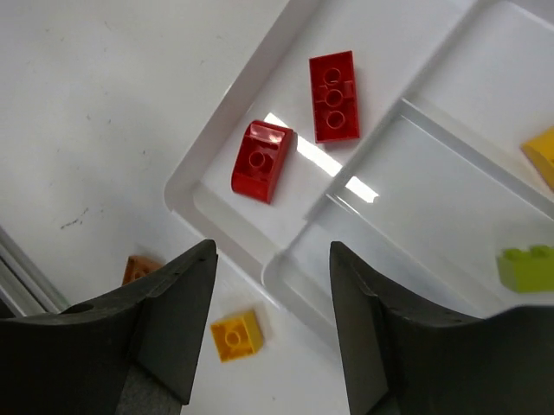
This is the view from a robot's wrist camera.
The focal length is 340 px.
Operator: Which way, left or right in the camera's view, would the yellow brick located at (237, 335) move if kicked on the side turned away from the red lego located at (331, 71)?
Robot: Right
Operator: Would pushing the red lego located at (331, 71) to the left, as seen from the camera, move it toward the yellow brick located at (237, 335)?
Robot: Yes
